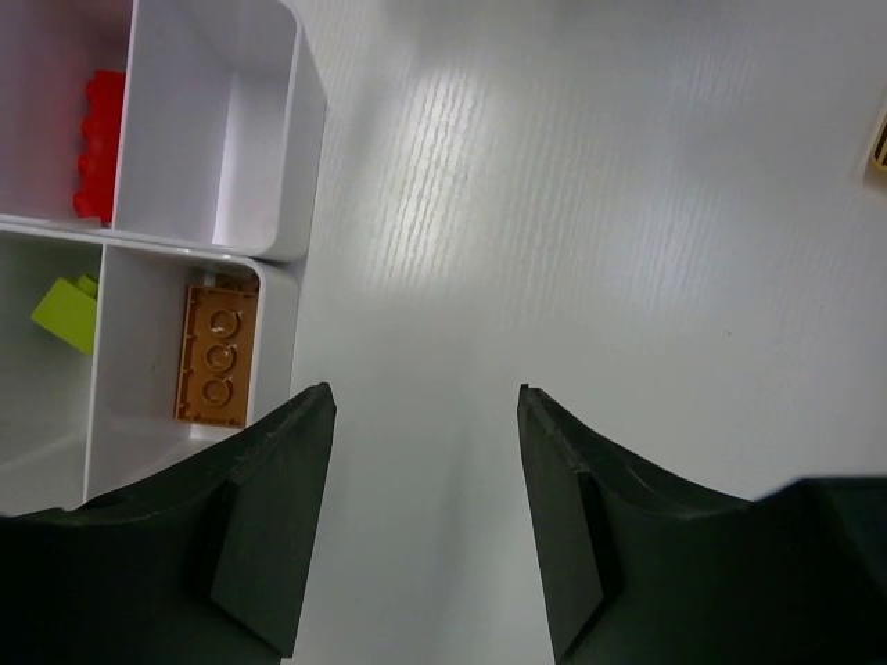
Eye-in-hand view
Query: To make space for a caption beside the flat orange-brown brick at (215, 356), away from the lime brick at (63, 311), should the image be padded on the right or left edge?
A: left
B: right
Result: B
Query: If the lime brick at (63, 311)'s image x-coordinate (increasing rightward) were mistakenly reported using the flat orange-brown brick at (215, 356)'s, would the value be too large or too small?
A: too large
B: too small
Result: A
